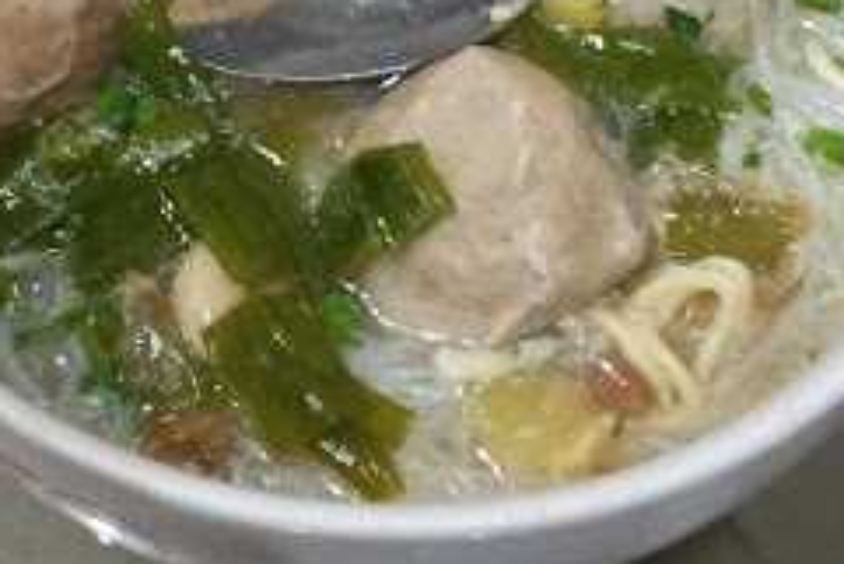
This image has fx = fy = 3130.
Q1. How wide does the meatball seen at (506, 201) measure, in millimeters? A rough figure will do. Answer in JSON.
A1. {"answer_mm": 38}

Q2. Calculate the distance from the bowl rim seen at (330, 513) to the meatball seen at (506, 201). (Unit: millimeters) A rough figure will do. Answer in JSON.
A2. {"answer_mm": 65}

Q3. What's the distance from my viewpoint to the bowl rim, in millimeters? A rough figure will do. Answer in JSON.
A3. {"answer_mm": 368}

